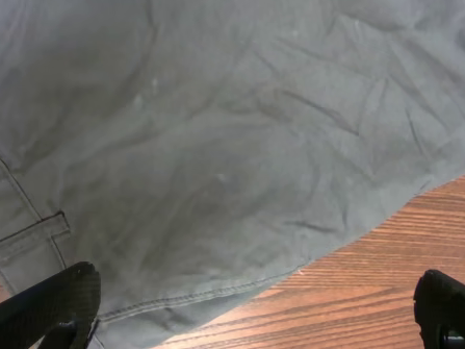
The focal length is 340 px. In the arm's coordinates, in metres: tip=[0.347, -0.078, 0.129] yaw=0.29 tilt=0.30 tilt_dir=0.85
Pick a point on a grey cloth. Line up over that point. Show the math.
Grey cloth: pixel (190, 123)
Where the gripper would land: (206, 152)
Offset right in the image ≈ -0.010 m
Offset up in the image ≈ 0.021 m
Image right, in the arm's axes = (cos(yaw), sin(yaw)) = (cos(0.29), sin(0.29)) = (0.958, 0.286)
Image up, in the arm's axes = (-sin(yaw), cos(yaw)) = (-0.286, 0.958)
Move = offset right × image right + offset up × image up = -0.010 × (0.958, 0.286) + 0.021 × (-0.286, 0.958) = (-0.016, 0.017) m
Target = tip + move = (0.347, -0.078) + (-0.016, 0.017) = (0.331, -0.061) m
Distance to move = √((-0.016)² + 0.017²) = 0.023 m
Lined up to begin with (within 0.02 m)? 0.023 ≥ 0.02, so no
